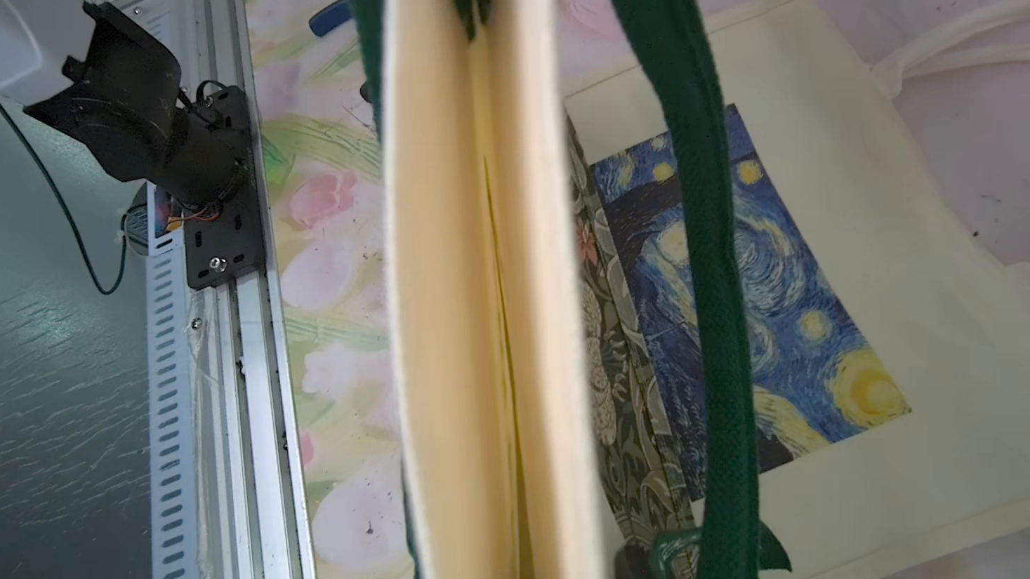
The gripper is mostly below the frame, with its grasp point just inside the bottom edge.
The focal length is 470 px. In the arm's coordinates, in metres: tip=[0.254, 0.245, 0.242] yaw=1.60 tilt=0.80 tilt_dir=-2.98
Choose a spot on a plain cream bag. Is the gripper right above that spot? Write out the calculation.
Plain cream bag: pixel (1021, 441)
Spot straight below the gripper: (591, 508)
Offset right in the image: about 0.252 m
Offset up in the image: about 0.038 m
Image right, in the arm's axes = (cos(yaw), sin(yaw)) = (cos(1.60), sin(1.60)) = (-0.029, 1.000)
Image up, in the arm's axes = (-sin(yaw), cos(yaw)) = (-1.000, -0.029)
Move = offset right * image right + offset up * image up = 0.252 * (-0.029, 1.000) + 0.038 * (-1.000, -0.029) = (-0.045, 0.251) m
New position = tip + move = (0.254, 0.245) + (-0.045, 0.251) = (0.209, 0.496) m
Length of the move = sqrt((-0.045)^2 + 0.251^2) = 0.255 m
Lined up (within 0.02 m)? 0.255 >= 0.02, so no
